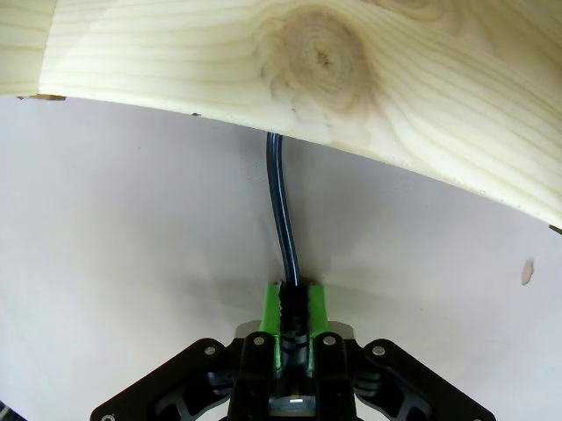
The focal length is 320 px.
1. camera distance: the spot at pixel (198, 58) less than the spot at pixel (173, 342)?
yes
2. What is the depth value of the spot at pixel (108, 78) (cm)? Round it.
7 centimetres
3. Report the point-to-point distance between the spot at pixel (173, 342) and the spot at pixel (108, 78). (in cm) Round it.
16 centimetres
